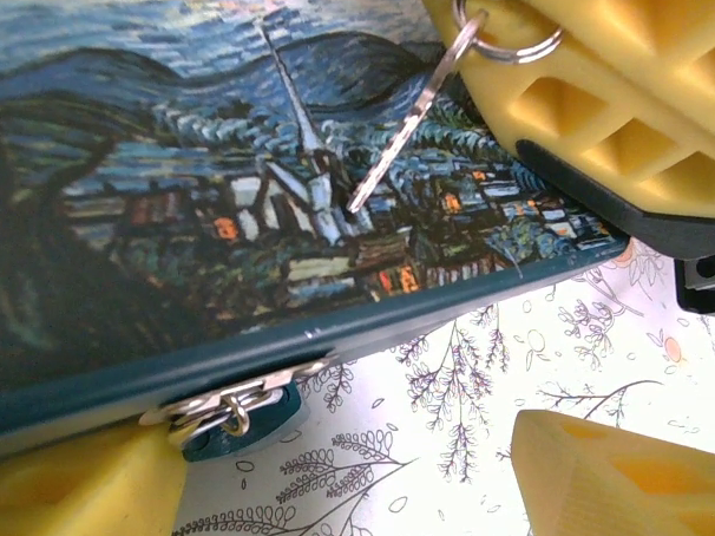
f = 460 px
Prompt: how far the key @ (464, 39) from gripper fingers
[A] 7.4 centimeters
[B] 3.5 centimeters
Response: A

